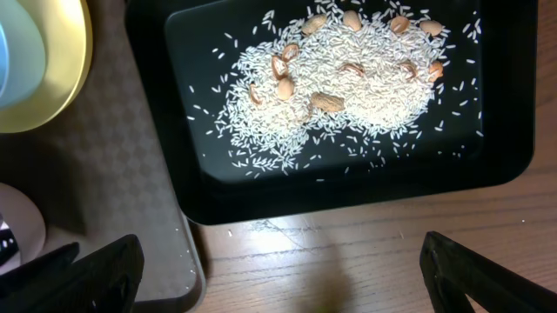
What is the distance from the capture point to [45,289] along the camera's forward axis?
0.061 metres

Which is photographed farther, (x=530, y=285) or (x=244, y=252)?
(x=244, y=252)

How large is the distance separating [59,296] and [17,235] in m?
0.278

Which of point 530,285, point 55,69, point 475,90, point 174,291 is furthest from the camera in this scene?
point 174,291

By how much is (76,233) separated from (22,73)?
0.543ft

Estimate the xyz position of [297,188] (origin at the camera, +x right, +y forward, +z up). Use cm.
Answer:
(2.0, 26.1, -3.0)

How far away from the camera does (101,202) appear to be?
28.5 cm

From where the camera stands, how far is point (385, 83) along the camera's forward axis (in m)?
0.229

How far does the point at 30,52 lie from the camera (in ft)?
0.767

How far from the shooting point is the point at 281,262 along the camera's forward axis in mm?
288

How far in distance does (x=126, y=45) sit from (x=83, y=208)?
171 mm

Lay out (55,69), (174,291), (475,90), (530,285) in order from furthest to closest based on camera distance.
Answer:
(174,291) → (55,69) → (475,90) → (530,285)

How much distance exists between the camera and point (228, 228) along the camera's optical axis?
283mm

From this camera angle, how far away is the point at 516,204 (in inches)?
9.95

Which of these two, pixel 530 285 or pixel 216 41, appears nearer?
pixel 530 285

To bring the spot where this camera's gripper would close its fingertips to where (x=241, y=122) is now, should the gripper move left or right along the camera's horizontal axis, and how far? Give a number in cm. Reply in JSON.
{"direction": "left", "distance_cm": 3.0}

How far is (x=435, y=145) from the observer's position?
0.243m

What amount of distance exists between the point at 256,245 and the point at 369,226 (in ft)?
0.370

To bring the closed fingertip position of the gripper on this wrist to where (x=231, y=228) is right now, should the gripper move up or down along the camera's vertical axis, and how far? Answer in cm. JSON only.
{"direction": "down", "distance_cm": 3.8}

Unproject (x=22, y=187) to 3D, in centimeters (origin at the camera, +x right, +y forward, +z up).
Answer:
(-26.2, 28.8, -3.3)

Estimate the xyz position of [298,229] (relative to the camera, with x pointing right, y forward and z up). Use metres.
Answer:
(0.023, 0.277, -0.073)

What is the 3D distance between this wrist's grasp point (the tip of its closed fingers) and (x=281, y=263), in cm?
20.8

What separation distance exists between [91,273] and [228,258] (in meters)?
0.234

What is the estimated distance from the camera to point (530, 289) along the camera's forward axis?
59mm

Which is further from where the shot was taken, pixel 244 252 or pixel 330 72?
pixel 244 252

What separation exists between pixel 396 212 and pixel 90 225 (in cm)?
30.9

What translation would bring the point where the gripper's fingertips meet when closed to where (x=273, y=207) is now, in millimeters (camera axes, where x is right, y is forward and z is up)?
(-2, 151, -11)
